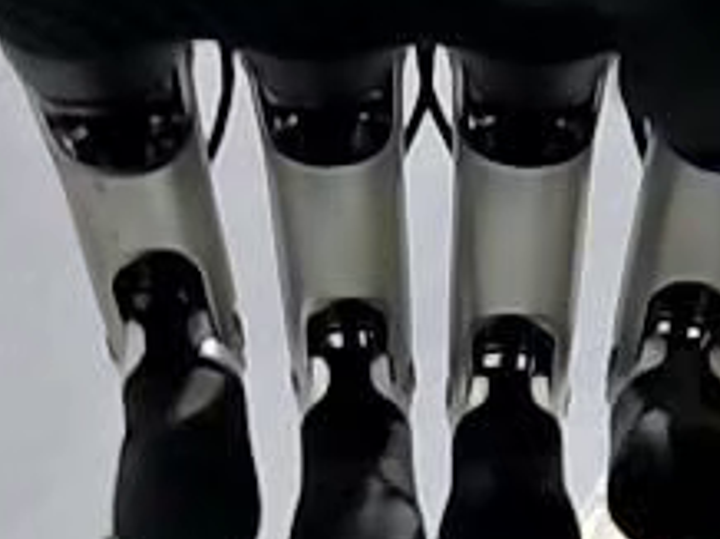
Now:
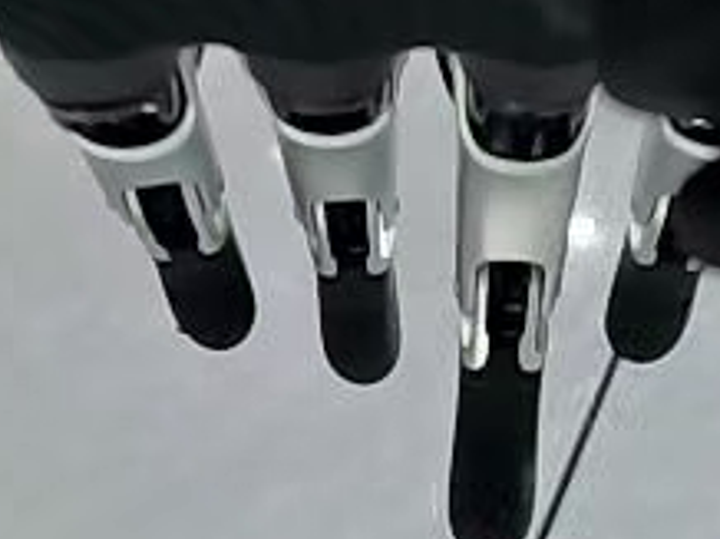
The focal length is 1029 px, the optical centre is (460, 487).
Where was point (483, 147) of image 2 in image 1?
on the gripper
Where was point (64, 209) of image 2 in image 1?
hidden
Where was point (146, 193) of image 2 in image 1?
on the gripper
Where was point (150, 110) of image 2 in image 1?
on the gripper
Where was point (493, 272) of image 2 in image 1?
on the gripper
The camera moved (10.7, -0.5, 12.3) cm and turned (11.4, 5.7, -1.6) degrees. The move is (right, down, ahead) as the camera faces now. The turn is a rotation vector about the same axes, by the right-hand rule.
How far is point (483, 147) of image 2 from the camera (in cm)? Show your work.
In image 1: it moves with the camera, so can't triangulate
Depth ≈ 13.0 cm
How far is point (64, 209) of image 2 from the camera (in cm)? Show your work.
In image 1: hidden, so can't triangulate
Depth ≈ 70.5 cm
